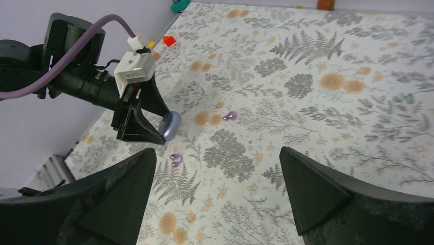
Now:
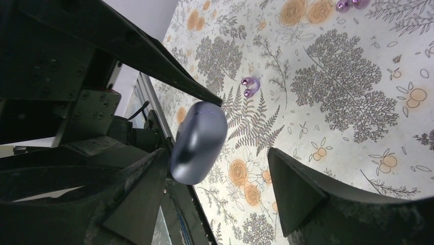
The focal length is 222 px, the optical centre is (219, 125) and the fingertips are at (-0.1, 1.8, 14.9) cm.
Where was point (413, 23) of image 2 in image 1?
[253, 127]
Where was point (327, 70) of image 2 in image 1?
[221, 148]
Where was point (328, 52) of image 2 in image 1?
[221, 139]
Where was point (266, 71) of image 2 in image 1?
[186, 150]
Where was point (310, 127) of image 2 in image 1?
[216, 179]
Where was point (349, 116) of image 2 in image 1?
[235, 169]
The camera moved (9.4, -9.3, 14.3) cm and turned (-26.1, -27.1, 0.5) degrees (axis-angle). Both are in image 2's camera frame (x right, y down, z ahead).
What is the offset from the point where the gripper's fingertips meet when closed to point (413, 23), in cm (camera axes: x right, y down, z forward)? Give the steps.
Same point in image 1: (253, 127)
Lens distortion: small, but there's too little parallax to triangulate reliably
Estimated depth ~ 19.0 cm
Right of the camera ~ 16.9 cm
Down from the camera ~ -8.8 cm
Offset = (right, down, depth) - fingertips = (16.9, -8.8, 19.0) - (-0.1, 1.8, 14.9) = (17.0, -10.6, 4.1) cm
Between the fingers? no
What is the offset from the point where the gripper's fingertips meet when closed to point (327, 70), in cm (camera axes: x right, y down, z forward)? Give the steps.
Same point in image 1: (221, 148)
Lens distortion: small
With the camera's turn undone = (221, 148) rotated by (26.1, 27.1, -0.5) degrees = (341, 37)
Parallax in y = 37 - 70 = -33 px
Pixels from centre = 37 - 125 = -88 px
Depth = (focal length * move down - pixels from centre * move ahead) / parallax = (222 * (-9.3) - (-88) * 14.3) / (-33) = (-2064.6 - (-1258.4)) / (-33) = -806.2 / (-33) = 24.4 cm
Right of the camera = (x - centre x) * depth / focal length = (327 - 219) * 24.4 / 222 = 11.9 cm
Down from the camera = (y - centre y) * depth / focal length = (70 - 125) * 24.4 / 222 = -6.0 cm
Offset = (right, down, depth) - fingertips = (11.9, -6.0, 24.4) - (-0.1, 1.8, 14.9) = (12.0, -7.8, 9.5) cm
Between the fingers? no
